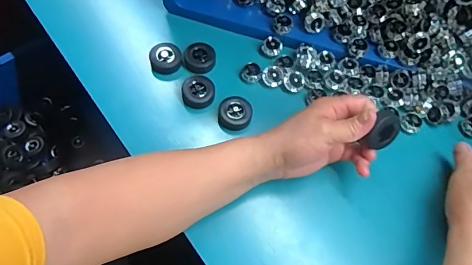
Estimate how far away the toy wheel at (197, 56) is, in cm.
46.9
